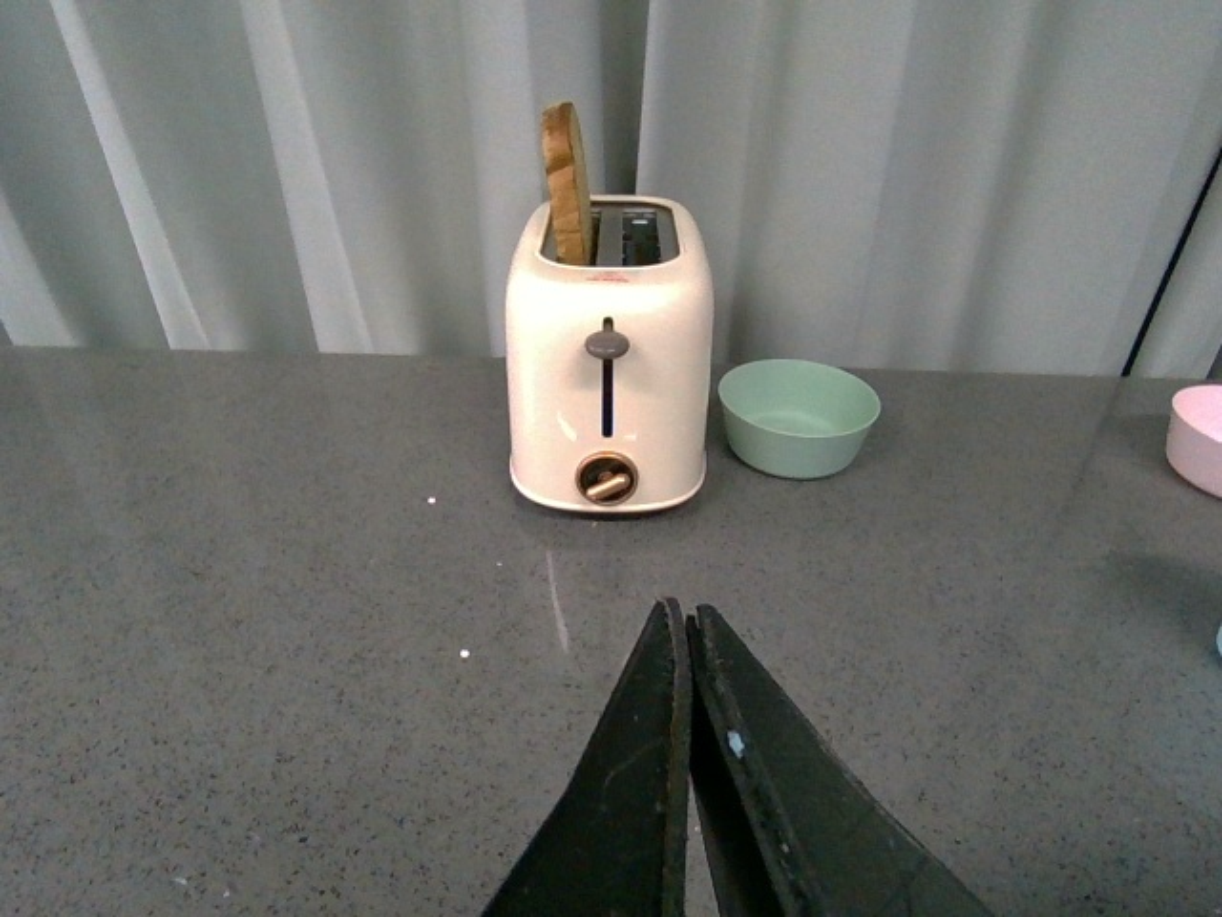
Quick check: width of the green bowl at (799, 415)? Roughly is fine. Answer: 0.11 meters
From the green bowl at (799, 415), how far is the white toaster at (608, 339)? Roughly is fine. Answer: 0.27 meters
Hey, how wide's the white toaster at (608, 339)? Roughly is fine. Answer: 0.12 meters
